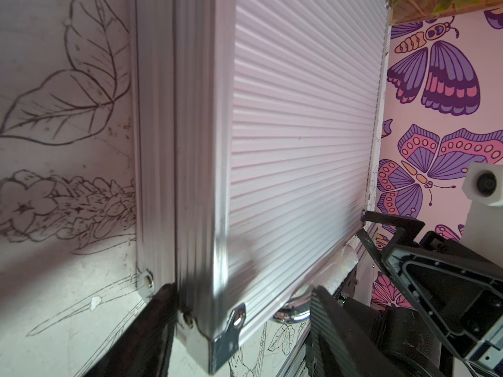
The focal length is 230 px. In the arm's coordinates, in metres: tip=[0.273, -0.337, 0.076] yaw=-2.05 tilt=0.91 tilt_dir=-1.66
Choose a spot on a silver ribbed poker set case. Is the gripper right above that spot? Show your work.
Silver ribbed poker set case: pixel (258, 47)
Where the gripper would land: (243, 296)
Gap right in the image ≈ 0.001 m
Gap up in the image ≈ 0.091 m
Image right, in the arm's axes = (cos(yaw), sin(yaw)) = (cos(-2.05), sin(-2.05)) = (-0.461, -0.887)
Image up, in the arm's axes = (-sin(yaw), cos(yaw)) = (0.887, -0.461)
Move = gap right × image right + gap up × image up = 0.001 × (-0.461, -0.887) + 0.091 × (0.887, -0.461) = (0.080, -0.043) m
Goal = tip + move = (0.273, -0.337) + (0.080, -0.043) = (0.353, -0.380) m
Length of the move = √(0.080² + (-0.043)²) = 0.091 m
Lined up (within 0.02 m)? 0.091 ≥ 0.02, so no
